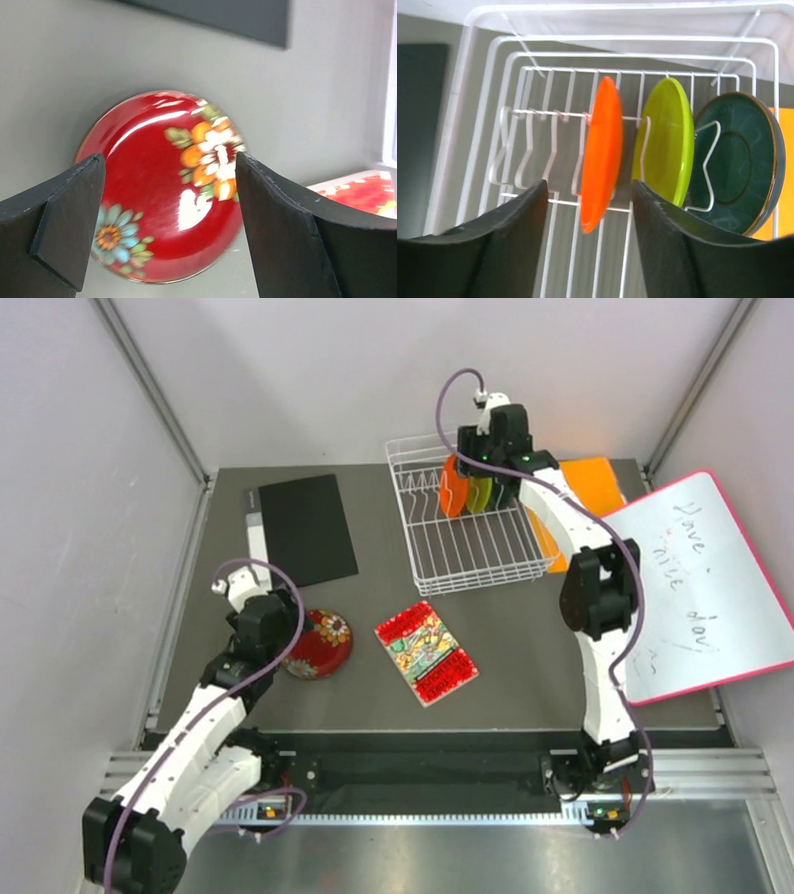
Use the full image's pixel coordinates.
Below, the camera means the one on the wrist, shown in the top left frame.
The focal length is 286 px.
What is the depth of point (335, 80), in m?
0.328
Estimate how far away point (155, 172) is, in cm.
24.1
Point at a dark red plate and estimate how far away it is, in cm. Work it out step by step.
Location: (163, 181)
Opposite edges: (149, 92), (182, 279)
Size in pixels = √((182 - 149)² + (279 - 92)²) = 190 px
Actual size ≈ 15.7 cm
Depth = focal length × actual size / size in pixels = 286 × 15.7 / 190 = 23.6 cm
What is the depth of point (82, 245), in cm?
11.3
